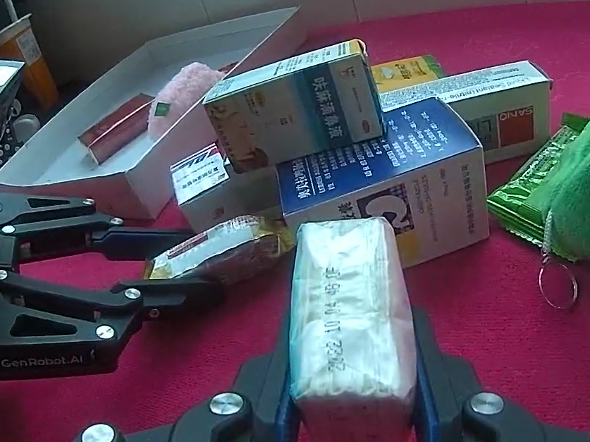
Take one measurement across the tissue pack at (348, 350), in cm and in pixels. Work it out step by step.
True size ≈ 2.6 cm
Edges: (290, 350), (415, 350)
Size in pixels = 415 - 290 = 125 px
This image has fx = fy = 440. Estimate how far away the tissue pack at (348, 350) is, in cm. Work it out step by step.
Distance = focal length × true size / size in pixels = 440 × 2.6 / 125 = 9.2 cm
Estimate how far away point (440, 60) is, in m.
0.35
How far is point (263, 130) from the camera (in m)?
0.17
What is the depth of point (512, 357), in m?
0.14
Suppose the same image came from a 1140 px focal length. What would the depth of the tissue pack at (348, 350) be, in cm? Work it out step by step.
Distance = focal length × true size / size in pixels = 1140 × 2.6 / 125 = 23.7 cm
